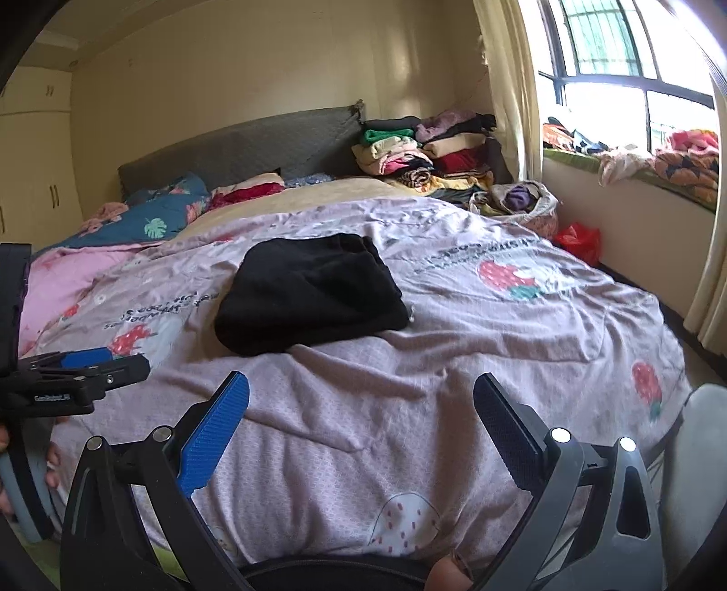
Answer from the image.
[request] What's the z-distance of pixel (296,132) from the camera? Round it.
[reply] 1.8 metres, roughly.
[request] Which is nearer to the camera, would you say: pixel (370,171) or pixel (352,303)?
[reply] Pixel (352,303), I think.
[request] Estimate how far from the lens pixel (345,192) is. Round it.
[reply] That's 1.3 metres.
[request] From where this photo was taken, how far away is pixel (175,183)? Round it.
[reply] It's 1.5 metres away.
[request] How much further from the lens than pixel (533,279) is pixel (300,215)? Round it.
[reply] By about 0.4 metres.
